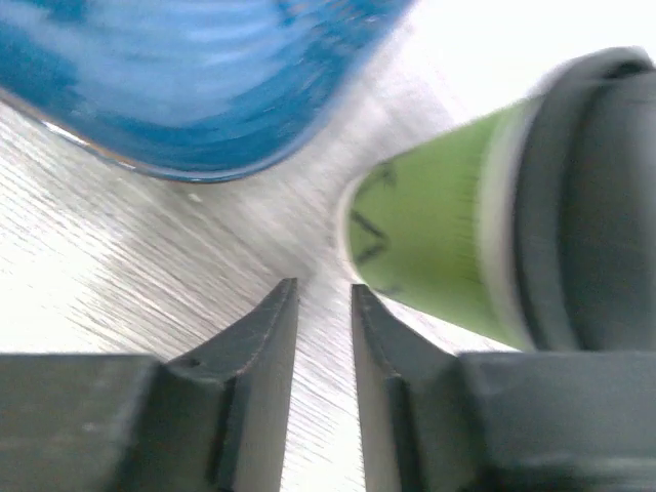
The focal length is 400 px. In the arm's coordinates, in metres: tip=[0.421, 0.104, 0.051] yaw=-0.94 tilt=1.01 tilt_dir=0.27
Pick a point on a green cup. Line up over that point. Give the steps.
Green cup: pixel (417, 243)
Spot straight below the gripper: (290, 289)
Gap right in the picture: about 0.014 m
Gap up in the picture: about 0.017 m
Picture right, in the arm's axes = (cos(yaw), sin(yaw)) = (cos(-0.94), sin(-0.94)) = (0.590, -0.808)
Picture up, in the arm's axes = (-sin(yaw), cos(yaw)) = (0.808, 0.590)
Move = gap right * picture right + gap up * picture up = 0.014 * (0.590, -0.808) + 0.017 * (0.808, 0.590) = (0.022, -0.001) m
Target = tip + move = (0.421, 0.104) + (0.022, -0.001) = (0.443, 0.103) m
Length of the move = sqrt(0.022^2 + (-0.001)^2) = 0.022 m
Lined up already (within 0.02 m)? 0.022 >= 0.02, so no
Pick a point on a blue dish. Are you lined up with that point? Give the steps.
Blue dish: pixel (178, 89)
Spot straight below the gripper: (290, 289)
Gap right in the picture: about -0.052 m
Gap up in the picture: about 0.070 m
Picture right, in the arm's axes = (cos(yaw), sin(yaw)) = (cos(-0.94), sin(-0.94)) = (0.590, -0.808)
Picture up, in the arm's axes = (-sin(yaw), cos(yaw)) = (0.808, 0.590)
Move = gap right * picture right + gap up * picture up = -0.052 * (0.590, -0.808) + 0.070 * (0.808, 0.590) = (0.026, 0.083) m
Target = tip + move = (0.421, 0.104) + (0.026, 0.083) = (0.447, 0.187) m
Length of the move = sqrt(0.026^2 + 0.083^2) = 0.087 m
Lined up (within 0.02 m)? 0.087 >= 0.02, so no
